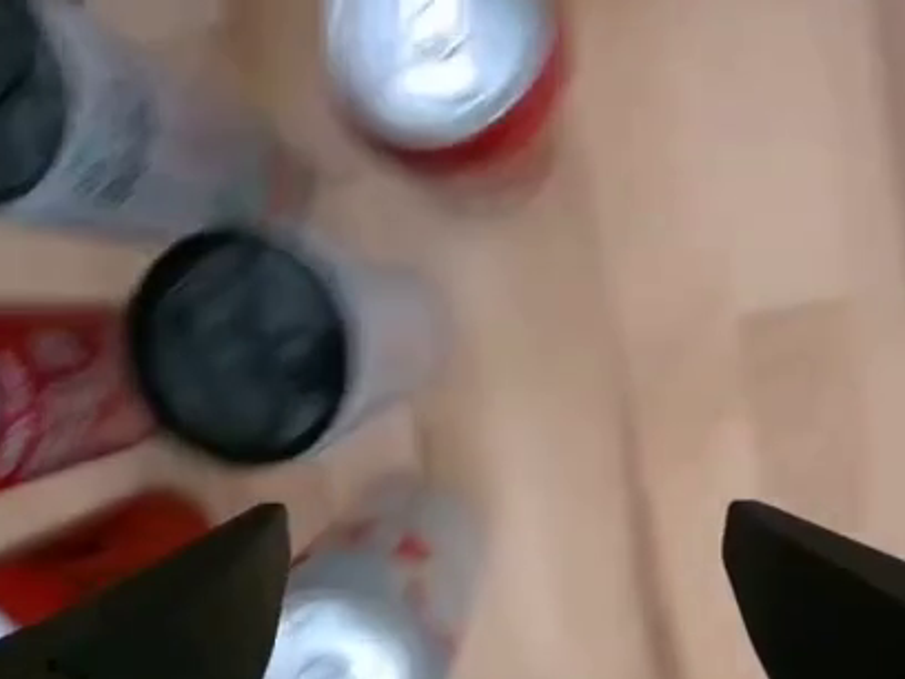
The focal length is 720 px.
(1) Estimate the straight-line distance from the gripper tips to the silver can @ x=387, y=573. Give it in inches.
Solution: 4.2
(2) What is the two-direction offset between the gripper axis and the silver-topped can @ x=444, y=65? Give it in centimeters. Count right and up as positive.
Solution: [-1.1, 7.2]
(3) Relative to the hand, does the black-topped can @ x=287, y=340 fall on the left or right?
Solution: left
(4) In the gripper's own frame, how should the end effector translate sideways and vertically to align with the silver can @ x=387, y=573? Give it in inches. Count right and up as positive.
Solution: [-1.1, -2.5]
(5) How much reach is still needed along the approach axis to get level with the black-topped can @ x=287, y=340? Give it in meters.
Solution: 0.060
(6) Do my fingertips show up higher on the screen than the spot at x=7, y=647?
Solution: yes
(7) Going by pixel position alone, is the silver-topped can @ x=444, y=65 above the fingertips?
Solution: yes
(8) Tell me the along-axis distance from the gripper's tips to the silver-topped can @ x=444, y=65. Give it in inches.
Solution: 3.9
